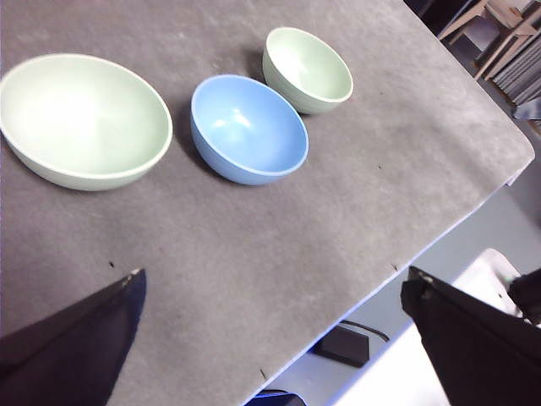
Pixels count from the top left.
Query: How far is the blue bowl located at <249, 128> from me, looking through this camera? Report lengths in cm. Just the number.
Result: 48.0
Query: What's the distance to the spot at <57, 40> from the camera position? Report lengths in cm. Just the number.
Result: 43.7
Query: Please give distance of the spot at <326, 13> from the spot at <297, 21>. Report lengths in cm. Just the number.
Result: 10.5
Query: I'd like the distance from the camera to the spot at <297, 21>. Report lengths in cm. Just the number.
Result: 70.9
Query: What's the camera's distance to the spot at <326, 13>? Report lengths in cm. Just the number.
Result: 77.8
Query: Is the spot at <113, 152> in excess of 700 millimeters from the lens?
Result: no
